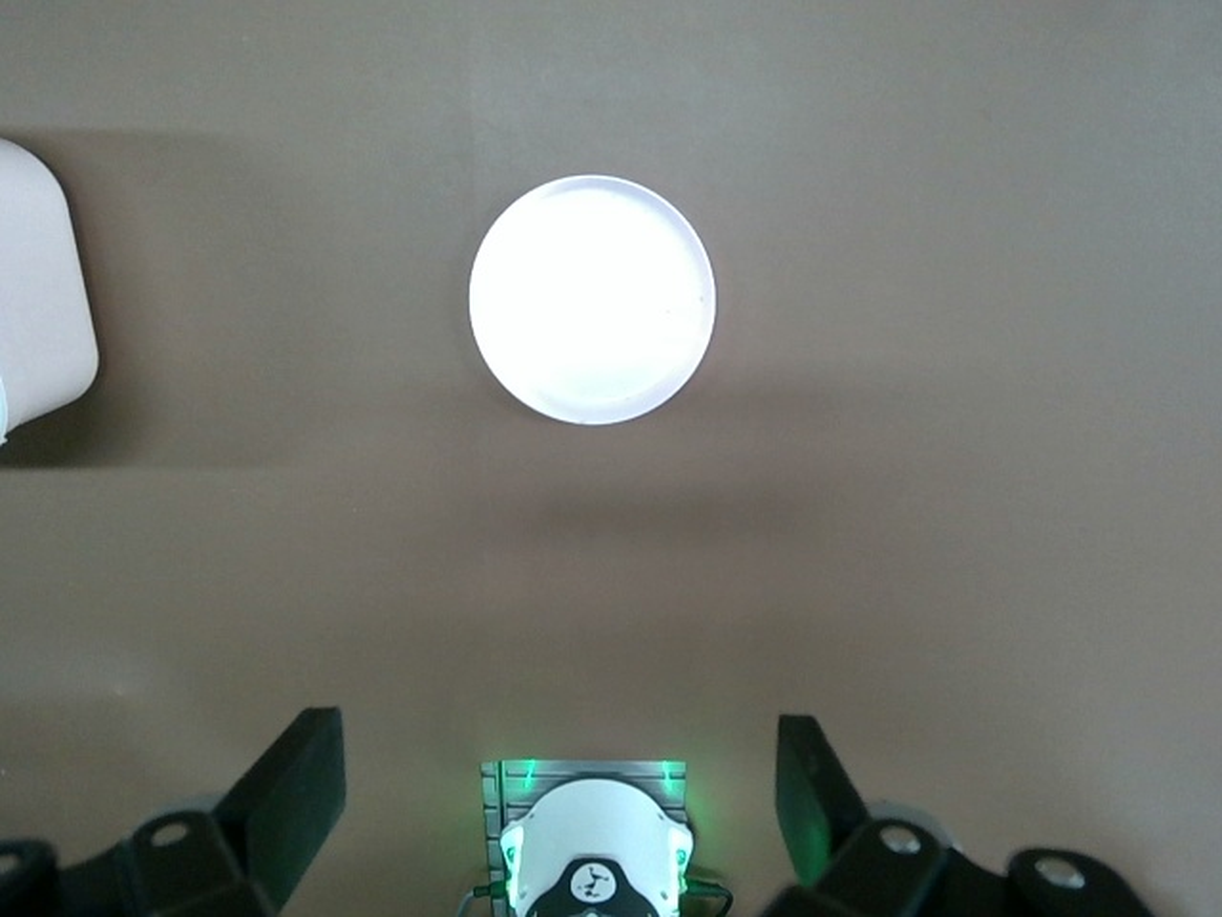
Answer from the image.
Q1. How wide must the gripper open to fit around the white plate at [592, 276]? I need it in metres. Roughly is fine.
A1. 0.19 metres

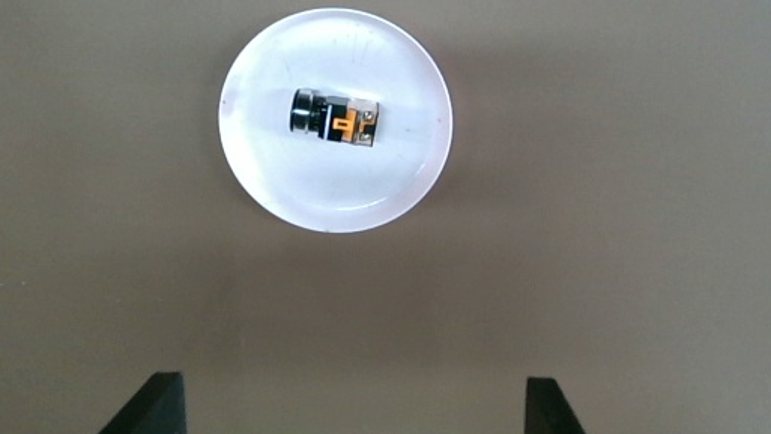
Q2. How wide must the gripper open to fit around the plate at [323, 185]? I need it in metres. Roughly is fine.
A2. 0.19 metres

